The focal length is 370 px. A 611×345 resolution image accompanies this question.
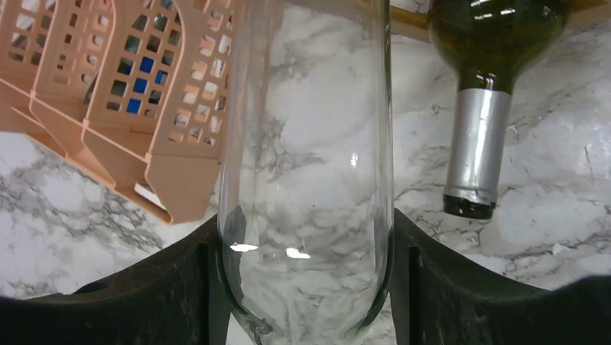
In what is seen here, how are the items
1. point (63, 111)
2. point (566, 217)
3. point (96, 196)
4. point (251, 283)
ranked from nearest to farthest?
point (251, 283) → point (566, 217) → point (63, 111) → point (96, 196)

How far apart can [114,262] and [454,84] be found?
1.339ft

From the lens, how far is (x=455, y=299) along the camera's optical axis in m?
0.061

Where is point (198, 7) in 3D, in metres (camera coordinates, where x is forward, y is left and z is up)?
(0.276, 0.078, 0.122)

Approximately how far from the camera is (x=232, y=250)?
0.108 m

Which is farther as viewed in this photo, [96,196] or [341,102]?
[96,196]

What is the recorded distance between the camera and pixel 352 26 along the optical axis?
112mm

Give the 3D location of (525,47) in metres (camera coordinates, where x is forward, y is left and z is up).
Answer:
(0.179, -0.111, 0.063)

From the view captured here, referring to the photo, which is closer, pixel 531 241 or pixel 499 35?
pixel 499 35

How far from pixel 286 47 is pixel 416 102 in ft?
0.684

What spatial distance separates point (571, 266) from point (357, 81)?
237 millimetres

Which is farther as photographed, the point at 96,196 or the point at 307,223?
the point at 96,196

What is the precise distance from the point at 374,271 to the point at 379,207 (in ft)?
0.061

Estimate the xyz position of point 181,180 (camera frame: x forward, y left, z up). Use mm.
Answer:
(333, 109, -7)

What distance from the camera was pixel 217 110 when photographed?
0.342 m

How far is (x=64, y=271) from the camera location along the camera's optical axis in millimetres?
476

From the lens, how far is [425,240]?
0.346ft

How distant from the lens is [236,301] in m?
0.105

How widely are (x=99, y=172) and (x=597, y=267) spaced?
447mm

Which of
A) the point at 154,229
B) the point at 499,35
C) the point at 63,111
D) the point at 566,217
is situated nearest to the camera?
the point at 499,35

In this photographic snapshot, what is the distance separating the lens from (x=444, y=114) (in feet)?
0.934

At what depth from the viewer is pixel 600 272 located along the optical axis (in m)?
0.240

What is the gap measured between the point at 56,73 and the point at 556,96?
43.6 centimetres
